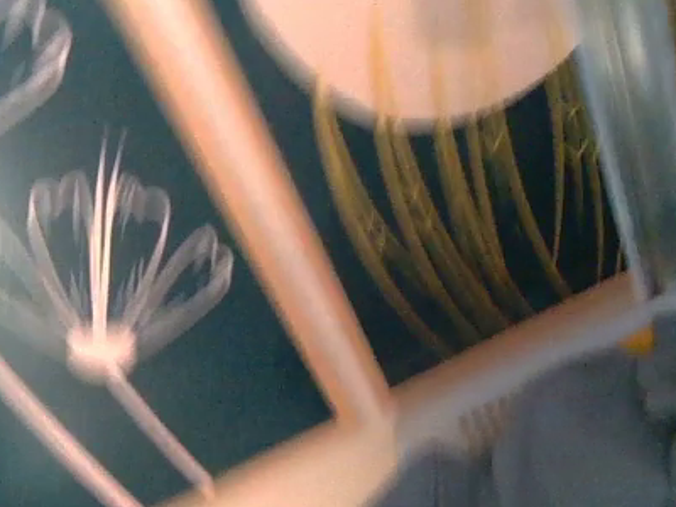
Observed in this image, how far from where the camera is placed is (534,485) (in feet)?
0.999

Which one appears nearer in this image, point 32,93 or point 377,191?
point 32,93

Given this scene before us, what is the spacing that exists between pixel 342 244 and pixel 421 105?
0.102 metres

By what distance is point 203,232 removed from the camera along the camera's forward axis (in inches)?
16.79

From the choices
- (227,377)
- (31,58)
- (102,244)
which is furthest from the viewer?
(227,377)

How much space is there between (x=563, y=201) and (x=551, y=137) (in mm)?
48

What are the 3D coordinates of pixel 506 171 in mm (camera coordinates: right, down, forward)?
(116, -55, 461)

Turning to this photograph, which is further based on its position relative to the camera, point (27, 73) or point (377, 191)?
point (377, 191)

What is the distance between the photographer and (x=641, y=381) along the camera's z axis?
316 millimetres

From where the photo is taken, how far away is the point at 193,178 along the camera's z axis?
0.416 m

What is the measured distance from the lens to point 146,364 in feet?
1.454

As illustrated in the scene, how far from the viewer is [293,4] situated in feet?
1.315

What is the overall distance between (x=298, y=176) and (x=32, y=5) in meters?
0.172

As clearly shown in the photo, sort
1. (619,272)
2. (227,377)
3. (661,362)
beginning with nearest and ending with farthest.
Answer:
(661,362) → (227,377) → (619,272)

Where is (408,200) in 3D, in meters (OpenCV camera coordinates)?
(0.047, -0.035, 0.451)

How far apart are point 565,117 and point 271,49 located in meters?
0.203

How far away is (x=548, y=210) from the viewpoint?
477 mm

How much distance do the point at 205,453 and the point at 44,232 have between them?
18.7 cm

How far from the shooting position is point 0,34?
1.223ft

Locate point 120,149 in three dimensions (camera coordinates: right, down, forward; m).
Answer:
(-0.127, -0.060, 0.402)

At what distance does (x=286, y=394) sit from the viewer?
0.472 meters

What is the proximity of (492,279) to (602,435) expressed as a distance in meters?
0.194

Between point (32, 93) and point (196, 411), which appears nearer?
point (32, 93)
